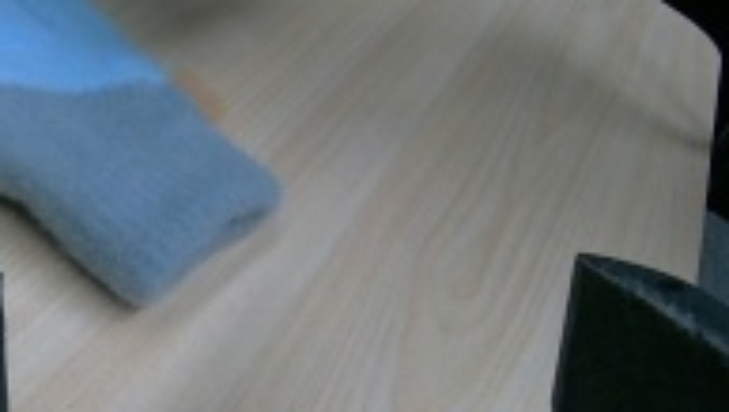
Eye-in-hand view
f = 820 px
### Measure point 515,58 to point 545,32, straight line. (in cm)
Looks like 3.9 centimeters.

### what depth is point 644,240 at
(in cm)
About 29.4 centimeters from the camera.

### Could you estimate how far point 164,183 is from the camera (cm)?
Around 17.7 centimeters.

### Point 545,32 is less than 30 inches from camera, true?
Yes.

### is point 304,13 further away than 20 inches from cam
No.

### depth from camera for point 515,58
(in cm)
Close to 34.2 centimeters.

